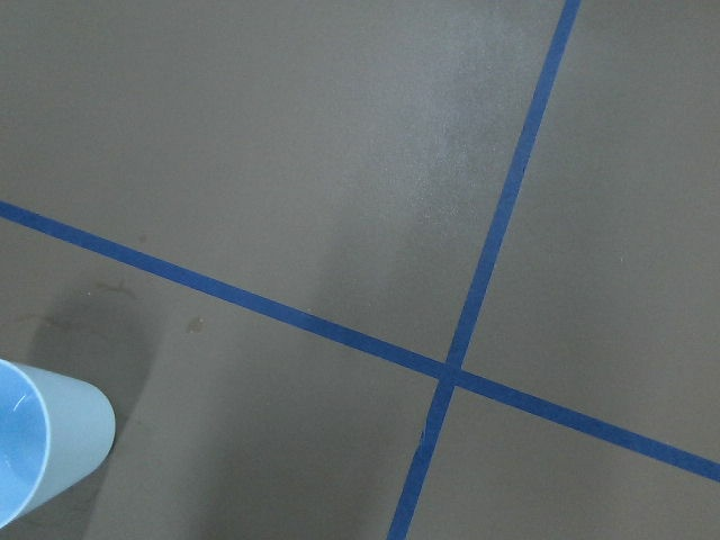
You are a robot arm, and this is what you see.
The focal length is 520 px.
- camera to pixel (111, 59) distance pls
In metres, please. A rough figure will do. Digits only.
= 0.35
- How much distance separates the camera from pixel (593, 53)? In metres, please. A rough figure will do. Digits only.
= 0.35
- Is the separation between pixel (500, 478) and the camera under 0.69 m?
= yes
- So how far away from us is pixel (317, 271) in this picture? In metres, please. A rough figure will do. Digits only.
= 0.32
